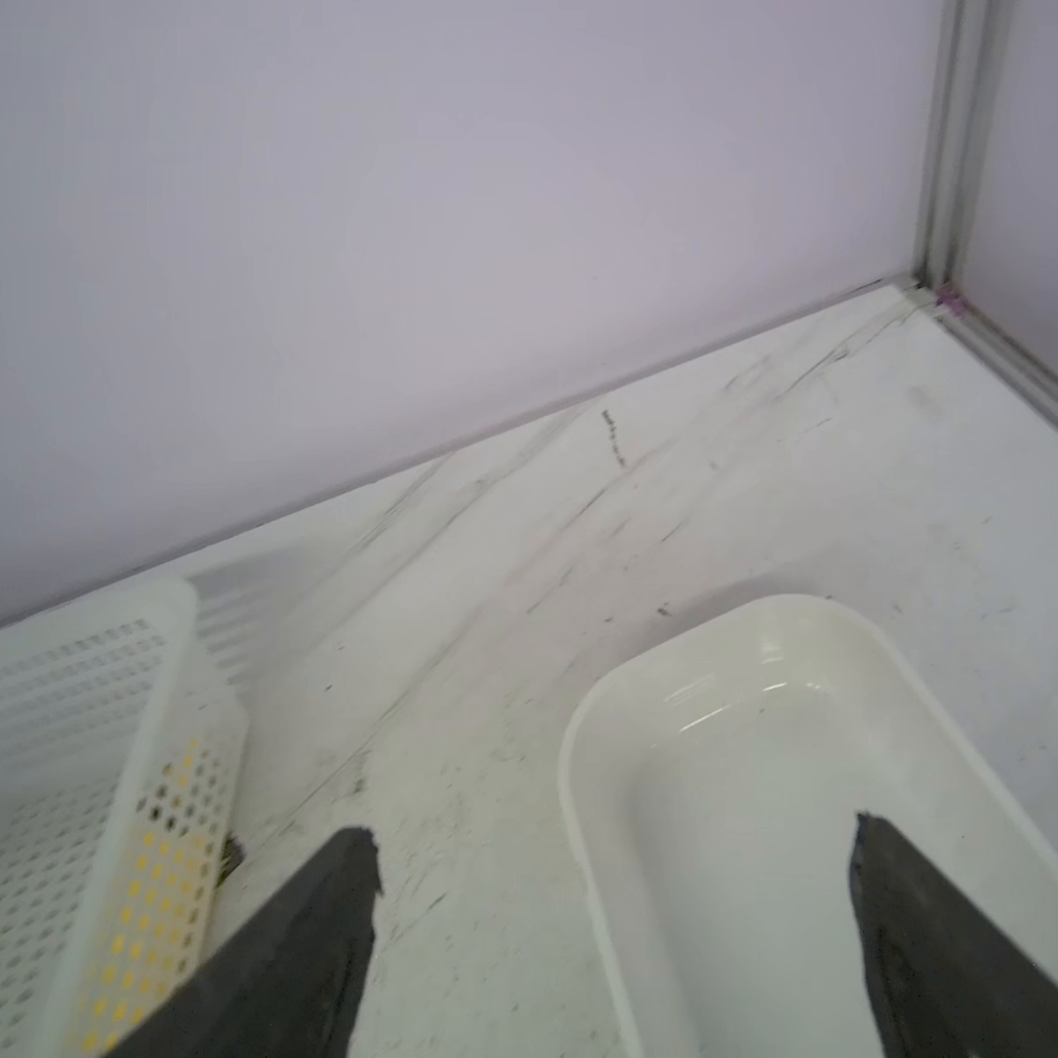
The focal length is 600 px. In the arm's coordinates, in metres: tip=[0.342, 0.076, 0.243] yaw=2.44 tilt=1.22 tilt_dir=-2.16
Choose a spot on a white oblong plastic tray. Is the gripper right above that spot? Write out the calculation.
White oblong plastic tray: at (775, 609)
Spot straight below the gripper: (748, 1000)
Gap right in the picture ~ 0.043 m
Gap up in the picture ~ 0.136 m
Picture right, in the arm's axes = (cos(yaw), sin(yaw)) = (cos(2.44), sin(2.44)) = (-0.764, 0.645)
Picture up, in the arm's axes = (-sin(yaw), cos(yaw)) = (-0.645, -0.764)
Move = gap right * picture right + gap up * picture up = 0.043 * (-0.764, 0.645) + 0.136 * (-0.645, -0.764) = (-0.121, -0.076) m
Goal = tip + move = (0.342, 0.076) + (-0.121, -0.076) = (0.221, 0.000) m
Distance to move = sqrt((-0.121)**2 + (-0.076)**2) = 0.143 m
Lined up (within 0.02 m)? 0.143 >= 0.02, so no
